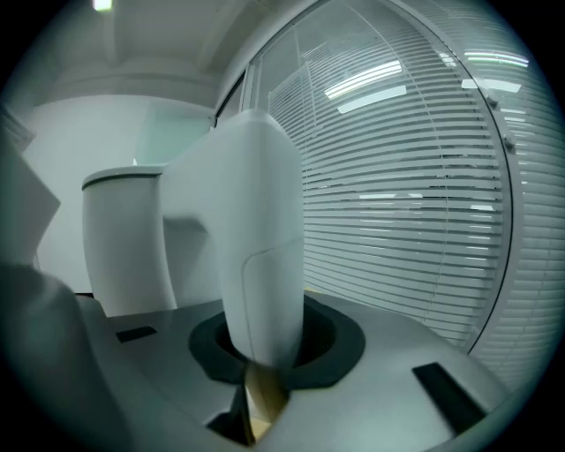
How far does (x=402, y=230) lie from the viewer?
10.31 inches

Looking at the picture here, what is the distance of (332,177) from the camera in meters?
0.399

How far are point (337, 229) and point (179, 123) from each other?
7.274ft

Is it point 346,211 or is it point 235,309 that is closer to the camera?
point 235,309

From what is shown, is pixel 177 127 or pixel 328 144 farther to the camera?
pixel 177 127

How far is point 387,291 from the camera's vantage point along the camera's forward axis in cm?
28.0

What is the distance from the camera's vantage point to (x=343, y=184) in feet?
1.222

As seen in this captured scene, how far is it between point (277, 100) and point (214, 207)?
2.753 ft

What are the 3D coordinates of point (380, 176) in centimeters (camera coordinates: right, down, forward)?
(25.8, -12.4, 29.4)

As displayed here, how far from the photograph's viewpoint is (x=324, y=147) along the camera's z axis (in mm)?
410

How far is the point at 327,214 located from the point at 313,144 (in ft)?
0.861

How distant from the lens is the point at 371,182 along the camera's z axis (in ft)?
1.031

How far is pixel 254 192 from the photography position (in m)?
0.048

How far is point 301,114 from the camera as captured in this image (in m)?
0.470

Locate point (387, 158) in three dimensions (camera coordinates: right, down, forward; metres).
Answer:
(0.273, -0.170, 0.277)

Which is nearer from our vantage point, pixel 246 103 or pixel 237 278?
pixel 237 278

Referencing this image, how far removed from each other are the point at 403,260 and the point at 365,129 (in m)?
0.376
